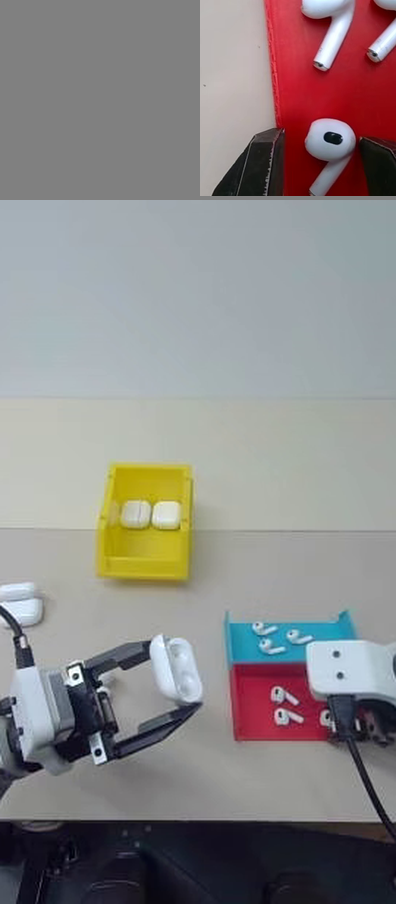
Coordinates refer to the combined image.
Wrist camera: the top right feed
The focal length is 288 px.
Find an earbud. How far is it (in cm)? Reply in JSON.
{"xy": [328, 148], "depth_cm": 9.6}
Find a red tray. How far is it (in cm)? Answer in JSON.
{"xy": [363, 97], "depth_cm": 10.6}
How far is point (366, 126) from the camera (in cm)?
10.7
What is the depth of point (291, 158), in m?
0.107
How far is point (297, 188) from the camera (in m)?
0.108
